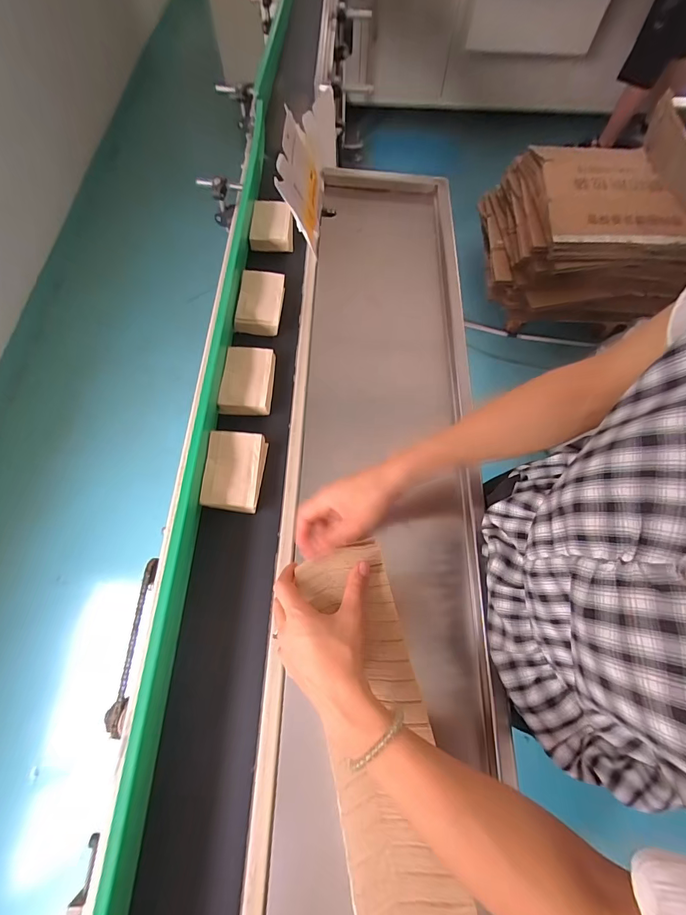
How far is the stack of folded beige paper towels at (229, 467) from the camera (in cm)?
51.4
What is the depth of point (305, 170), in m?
0.70
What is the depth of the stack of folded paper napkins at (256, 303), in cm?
63.7
